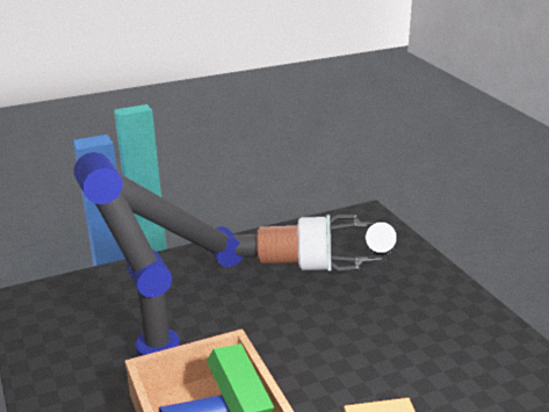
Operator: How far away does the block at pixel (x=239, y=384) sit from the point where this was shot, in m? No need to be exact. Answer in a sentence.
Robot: Relative to the camera, the block at pixel (x=239, y=384) sits at a depth of 1.1m.
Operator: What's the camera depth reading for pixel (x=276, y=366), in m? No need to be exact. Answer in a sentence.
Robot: From the viewpoint of this photo, pixel (x=276, y=366) is 1.3m away.
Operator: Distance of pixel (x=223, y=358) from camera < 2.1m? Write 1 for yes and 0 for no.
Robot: 1
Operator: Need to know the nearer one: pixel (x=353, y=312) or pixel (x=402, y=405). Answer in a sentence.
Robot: In the comparison between pixel (x=353, y=312) and pixel (x=402, y=405), the closer to the camera is pixel (x=402, y=405).
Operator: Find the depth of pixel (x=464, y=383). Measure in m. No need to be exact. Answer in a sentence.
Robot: Pixel (x=464, y=383) has a depth from the camera of 1.2m.
